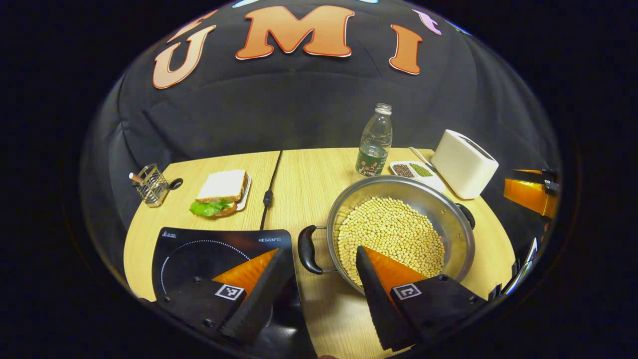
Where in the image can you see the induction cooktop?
[219,254]

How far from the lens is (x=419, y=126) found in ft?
1.291

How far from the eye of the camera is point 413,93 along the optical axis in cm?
31.5

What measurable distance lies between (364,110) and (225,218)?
39.7cm

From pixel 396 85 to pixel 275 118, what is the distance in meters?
0.331

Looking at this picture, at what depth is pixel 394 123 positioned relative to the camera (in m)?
0.392

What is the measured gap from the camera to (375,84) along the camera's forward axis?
1.009 feet

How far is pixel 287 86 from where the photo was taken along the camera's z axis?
290 millimetres

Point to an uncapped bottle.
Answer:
(375, 142)

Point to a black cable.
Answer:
[269,192]

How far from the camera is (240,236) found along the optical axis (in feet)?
0.410

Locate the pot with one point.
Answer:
(398, 232)

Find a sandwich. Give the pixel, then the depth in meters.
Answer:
(222, 192), 0.167 meters

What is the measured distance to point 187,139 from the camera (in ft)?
1.082

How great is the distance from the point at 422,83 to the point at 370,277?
0.495 meters

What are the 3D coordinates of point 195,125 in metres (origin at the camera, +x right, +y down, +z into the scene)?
(-0.340, -0.172, 0.309)

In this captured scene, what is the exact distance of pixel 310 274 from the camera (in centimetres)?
12.6

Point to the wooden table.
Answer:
[309, 174]

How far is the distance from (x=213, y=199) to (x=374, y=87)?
0.424 meters

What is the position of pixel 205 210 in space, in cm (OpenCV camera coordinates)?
(-13.6, 4.0, 15.1)

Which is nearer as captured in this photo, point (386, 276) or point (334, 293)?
point (386, 276)

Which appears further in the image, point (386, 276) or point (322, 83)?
point (322, 83)

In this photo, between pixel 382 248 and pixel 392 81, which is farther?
pixel 392 81
